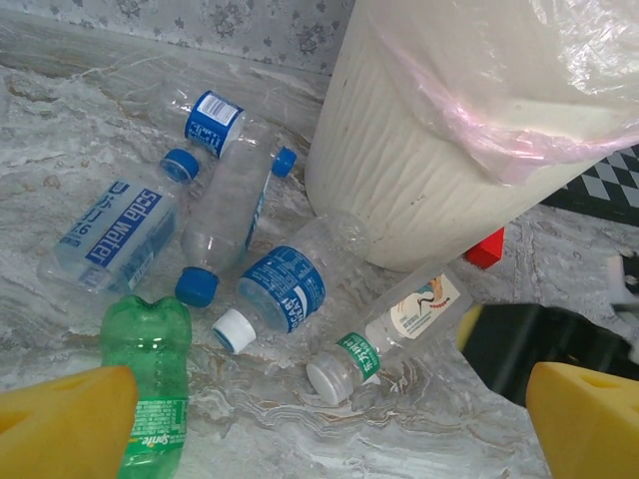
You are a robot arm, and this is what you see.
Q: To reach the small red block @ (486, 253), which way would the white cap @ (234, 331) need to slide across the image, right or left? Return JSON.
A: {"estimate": "right"}
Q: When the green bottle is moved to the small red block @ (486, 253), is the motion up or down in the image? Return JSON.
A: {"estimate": "up"}
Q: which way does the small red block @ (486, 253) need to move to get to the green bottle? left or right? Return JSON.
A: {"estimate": "left"}
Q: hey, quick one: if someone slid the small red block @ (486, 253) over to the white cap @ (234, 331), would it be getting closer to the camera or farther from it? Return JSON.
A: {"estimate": "closer"}
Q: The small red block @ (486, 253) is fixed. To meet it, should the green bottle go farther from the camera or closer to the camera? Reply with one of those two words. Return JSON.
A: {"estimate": "farther"}
